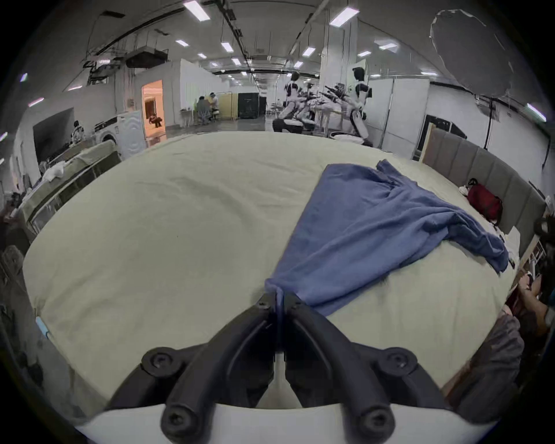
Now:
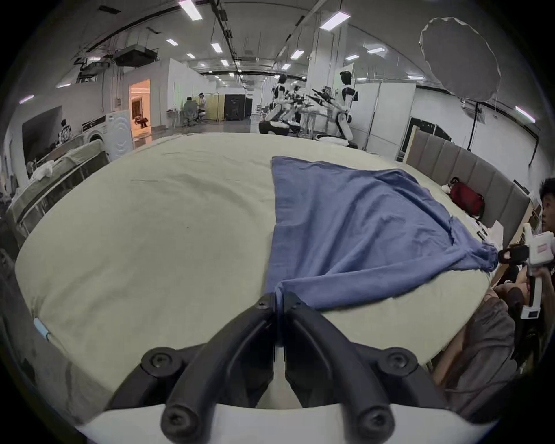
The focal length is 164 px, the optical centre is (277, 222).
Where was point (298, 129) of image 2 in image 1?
[312, 127]
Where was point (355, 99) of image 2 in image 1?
[369, 95]
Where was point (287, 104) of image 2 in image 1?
[301, 101]
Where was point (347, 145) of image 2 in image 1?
[362, 143]
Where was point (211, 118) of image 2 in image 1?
[225, 117]
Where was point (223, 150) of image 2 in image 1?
[230, 149]
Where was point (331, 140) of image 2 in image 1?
[346, 137]
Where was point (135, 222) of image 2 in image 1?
[131, 227]
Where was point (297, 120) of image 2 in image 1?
[312, 118]
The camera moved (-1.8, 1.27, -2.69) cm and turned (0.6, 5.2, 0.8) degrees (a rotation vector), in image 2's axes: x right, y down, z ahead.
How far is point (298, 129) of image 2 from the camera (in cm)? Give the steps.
Match in image 1: (312, 127)
Lens distortion: too large to triangulate
Estimated depth ≈ 433.6 cm
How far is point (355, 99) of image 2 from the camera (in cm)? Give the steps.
Match in image 1: (369, 95)
Lens distortion: too large to triangulate
Estimated depth ≈ 192.5 cm
